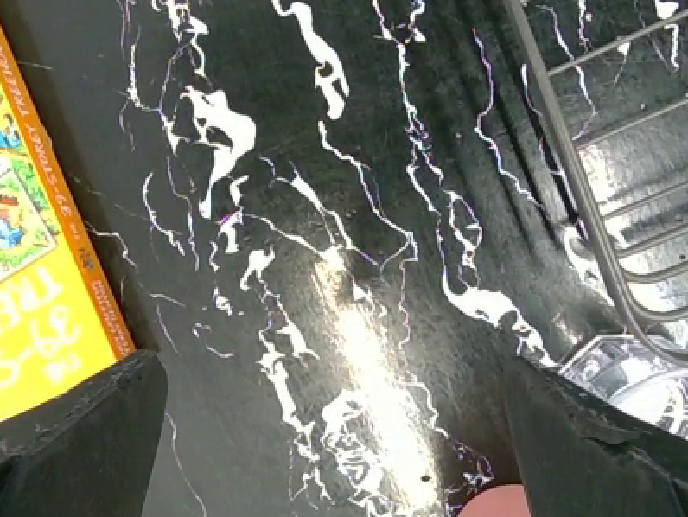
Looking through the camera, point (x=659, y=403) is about 11.4 inches away.
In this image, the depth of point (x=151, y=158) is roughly 12.3 inches.
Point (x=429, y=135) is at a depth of 11.5 inches.
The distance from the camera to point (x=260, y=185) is 12.0 inches.
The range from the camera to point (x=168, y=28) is 12.0 inches.
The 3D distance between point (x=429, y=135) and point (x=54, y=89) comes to 6.9 inches.
